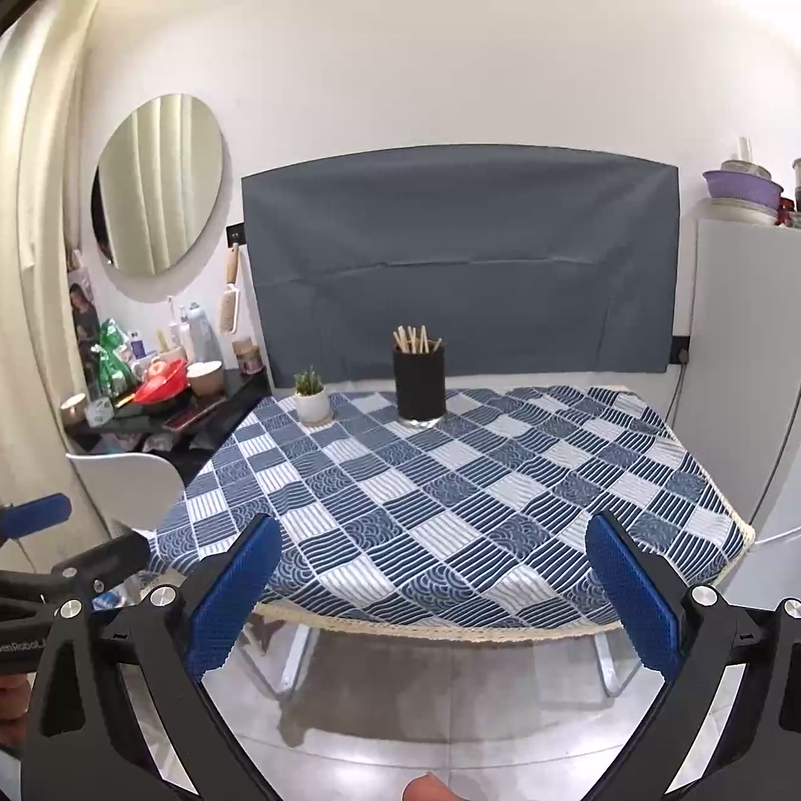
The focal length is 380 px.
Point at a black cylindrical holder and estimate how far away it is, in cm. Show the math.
Location: (421, 385)
Opposite edges: (418, 353), (420, 421)
Span in the image = sqrt((420 - 418)^2 + (421 - 353)^2) = 68 px
Physical span: about 14.4 cm
Distance from the camera = focal length * physical span / span in the image = 380 * 14.4 / 68 = 80.5 cm
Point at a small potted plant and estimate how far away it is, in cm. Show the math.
Location: (311, 396)
Opposite edges: (304, 372), (317, 424)
Span in the image = sqrt((317 - 304)^2 + (424 - 372)^2) = 54 px
Physical span: about 11.9 cm
Distance from the camera = focal length * physical span / span in the image = 380 * 11.9 / 54 = 83.7 cm
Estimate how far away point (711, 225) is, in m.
0.707
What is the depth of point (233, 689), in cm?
82.3
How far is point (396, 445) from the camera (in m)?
0.735
